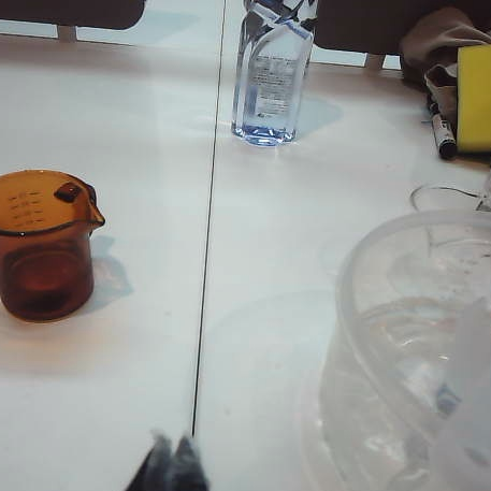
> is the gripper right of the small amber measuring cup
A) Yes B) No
A) Yes
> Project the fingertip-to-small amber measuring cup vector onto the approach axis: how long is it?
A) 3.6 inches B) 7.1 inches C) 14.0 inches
B) 7.1 inches
